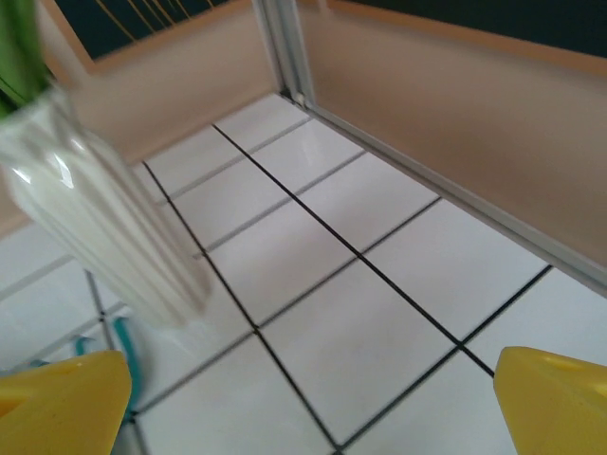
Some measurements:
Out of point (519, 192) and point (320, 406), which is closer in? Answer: Point (320, 406)
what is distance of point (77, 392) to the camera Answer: 7.4 cm
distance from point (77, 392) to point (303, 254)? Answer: 24.6 cm
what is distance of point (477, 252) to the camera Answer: 28.1 cm
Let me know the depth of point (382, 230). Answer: 31.4 cm
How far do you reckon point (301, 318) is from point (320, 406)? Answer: 6.3 cm
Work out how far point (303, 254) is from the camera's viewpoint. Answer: 31.6 cm
